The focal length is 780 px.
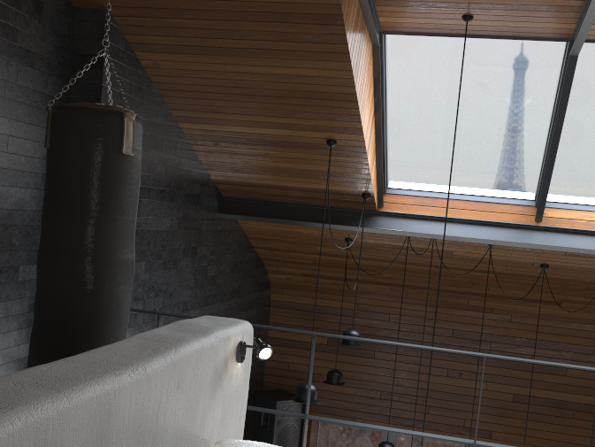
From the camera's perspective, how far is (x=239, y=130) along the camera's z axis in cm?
573

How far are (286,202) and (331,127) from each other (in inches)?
59.9

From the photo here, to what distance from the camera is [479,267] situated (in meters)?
7.58

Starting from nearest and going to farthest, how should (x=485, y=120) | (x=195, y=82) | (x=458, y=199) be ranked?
1. (x=195, y=82)
2. (x=485, y=120)
3. (x=458, y=199)

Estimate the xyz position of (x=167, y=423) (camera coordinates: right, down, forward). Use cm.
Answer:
(-39, 59, 230)

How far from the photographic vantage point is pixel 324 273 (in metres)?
8.58

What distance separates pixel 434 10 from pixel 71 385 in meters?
3.92

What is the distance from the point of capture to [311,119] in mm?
5394

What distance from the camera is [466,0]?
4834mm

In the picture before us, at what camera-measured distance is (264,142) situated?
5.83 m

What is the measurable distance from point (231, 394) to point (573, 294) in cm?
576

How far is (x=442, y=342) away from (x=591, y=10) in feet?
16.2

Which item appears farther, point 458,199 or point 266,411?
point 458,199

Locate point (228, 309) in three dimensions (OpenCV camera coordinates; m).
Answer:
(-0.66, 0.82, 7.48)

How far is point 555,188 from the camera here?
21.1ft

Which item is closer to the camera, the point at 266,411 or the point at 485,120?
the point at 266,411

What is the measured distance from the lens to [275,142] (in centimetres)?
580

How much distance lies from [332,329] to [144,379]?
6.96 meters

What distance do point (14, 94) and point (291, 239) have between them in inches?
158

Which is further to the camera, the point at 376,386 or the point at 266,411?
the point at 376,386

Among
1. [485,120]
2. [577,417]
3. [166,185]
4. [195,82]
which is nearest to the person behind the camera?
[195,82]

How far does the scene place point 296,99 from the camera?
517cm

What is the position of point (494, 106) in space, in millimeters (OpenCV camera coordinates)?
(1470, -868, 5919)
